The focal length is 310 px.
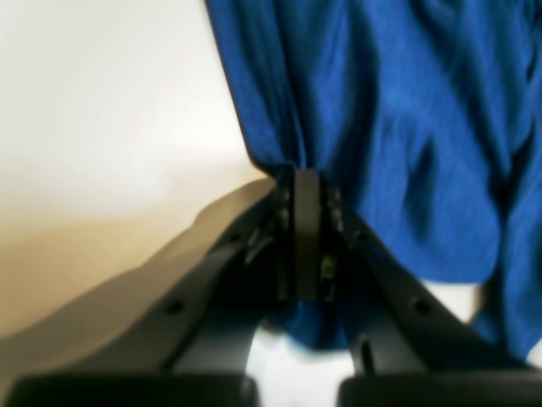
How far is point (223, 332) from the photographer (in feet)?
0.23

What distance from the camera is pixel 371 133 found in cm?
12.8

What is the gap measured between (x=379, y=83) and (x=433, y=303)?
0.10 metres

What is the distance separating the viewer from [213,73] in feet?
0.39

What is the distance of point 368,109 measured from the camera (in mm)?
130

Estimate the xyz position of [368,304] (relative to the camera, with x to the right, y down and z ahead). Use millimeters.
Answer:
(24, 24, 72)

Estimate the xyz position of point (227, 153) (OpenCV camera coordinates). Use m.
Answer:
(-0.016, -0.019, 0.120)

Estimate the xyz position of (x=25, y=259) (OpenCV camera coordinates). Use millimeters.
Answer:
(-70, 16, 94)

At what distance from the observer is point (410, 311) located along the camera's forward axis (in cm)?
5.8

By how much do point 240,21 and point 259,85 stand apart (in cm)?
2.4

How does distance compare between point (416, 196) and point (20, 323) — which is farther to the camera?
point (416, 196)

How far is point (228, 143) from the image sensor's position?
0.12 m

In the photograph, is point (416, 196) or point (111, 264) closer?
point (111, 264)

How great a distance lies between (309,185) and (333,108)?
0.136 feet

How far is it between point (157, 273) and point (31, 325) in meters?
0.04

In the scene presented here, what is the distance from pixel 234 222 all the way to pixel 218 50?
6.9 cm

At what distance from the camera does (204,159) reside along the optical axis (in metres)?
0.12

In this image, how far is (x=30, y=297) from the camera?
3.70 inches

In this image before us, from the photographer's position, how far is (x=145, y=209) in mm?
107

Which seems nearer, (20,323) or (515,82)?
(20,323)

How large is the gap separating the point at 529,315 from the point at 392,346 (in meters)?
0.19
